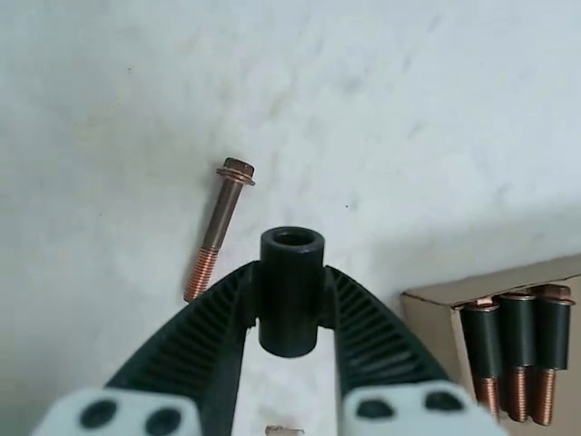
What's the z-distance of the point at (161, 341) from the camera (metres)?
about 0.096m
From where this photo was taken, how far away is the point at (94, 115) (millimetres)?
about 216mm
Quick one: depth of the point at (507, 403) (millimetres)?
about 214mm
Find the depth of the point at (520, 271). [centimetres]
about 23.0cm
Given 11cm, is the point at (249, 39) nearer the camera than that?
no
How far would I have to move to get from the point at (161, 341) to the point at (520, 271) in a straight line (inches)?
about 8.1in
